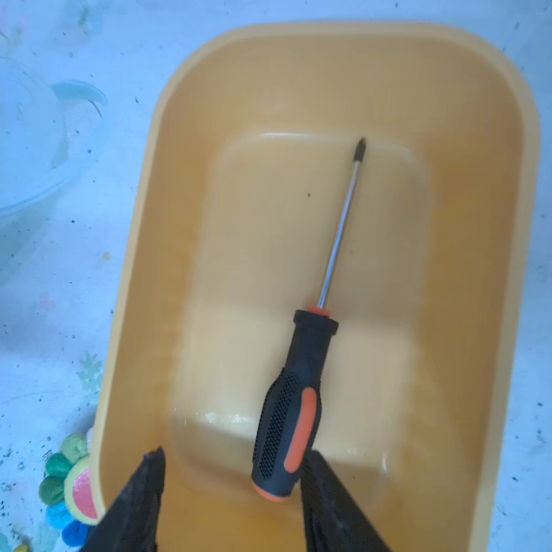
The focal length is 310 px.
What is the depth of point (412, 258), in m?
0.180
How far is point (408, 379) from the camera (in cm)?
17.6
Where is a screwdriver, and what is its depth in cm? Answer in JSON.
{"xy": [291, 405], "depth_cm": 16.7}
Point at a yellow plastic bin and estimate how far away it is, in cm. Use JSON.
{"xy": [270, 104], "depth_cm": 18.8}
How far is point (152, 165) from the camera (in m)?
0.154
